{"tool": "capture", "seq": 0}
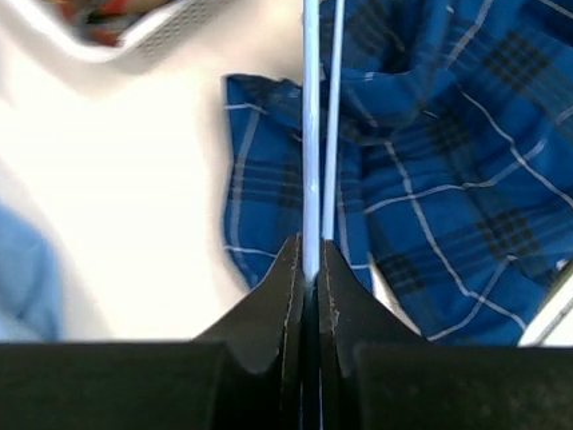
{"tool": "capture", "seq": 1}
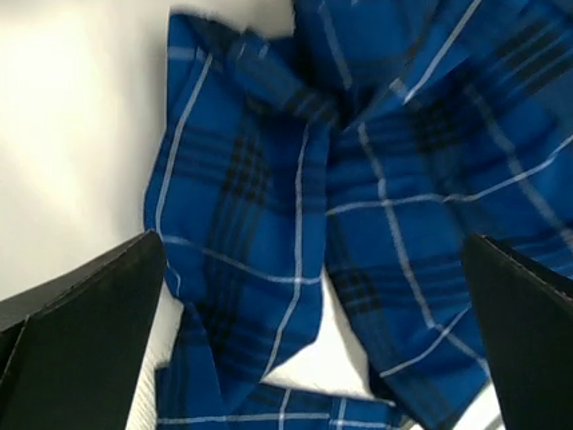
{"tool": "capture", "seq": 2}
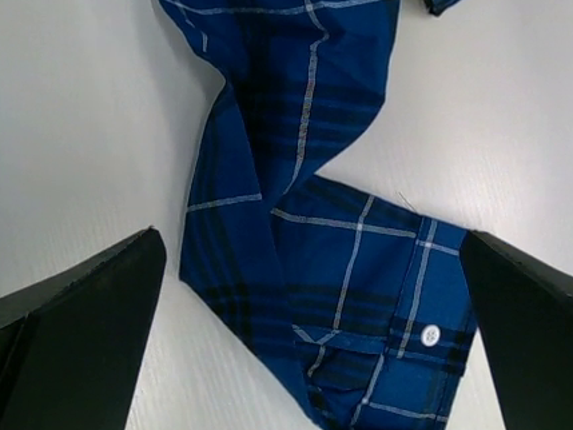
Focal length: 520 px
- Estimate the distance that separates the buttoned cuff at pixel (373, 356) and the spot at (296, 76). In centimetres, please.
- 16.0 centimeters.
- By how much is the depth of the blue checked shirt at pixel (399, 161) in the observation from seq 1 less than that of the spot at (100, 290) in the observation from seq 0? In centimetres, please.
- 9.9 centimeters.
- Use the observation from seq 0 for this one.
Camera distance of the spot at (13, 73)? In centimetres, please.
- 52.6 centimeters.
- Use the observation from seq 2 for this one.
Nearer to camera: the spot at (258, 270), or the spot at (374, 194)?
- The spot at (258, 270).
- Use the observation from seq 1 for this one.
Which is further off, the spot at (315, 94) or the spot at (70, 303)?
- The spot at (315, 94).
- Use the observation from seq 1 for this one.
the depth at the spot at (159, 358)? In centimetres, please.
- 37.2 centimeters.
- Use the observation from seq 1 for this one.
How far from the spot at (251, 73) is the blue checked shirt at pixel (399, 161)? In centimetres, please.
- 12.9 centimeters.
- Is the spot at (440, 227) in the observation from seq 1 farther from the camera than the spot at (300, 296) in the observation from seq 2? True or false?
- True.
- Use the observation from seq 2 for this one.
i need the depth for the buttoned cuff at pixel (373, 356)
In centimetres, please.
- 29.5 centimeters.
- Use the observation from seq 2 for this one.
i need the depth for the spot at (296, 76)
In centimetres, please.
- 23.9 centimeters.
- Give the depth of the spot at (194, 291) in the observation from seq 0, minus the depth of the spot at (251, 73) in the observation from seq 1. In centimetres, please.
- 15.1 centimeters.
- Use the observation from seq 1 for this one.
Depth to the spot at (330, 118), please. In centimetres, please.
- 32.7 centimeters.
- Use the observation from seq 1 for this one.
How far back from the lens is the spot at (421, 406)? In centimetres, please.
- 34.8 centimeters.
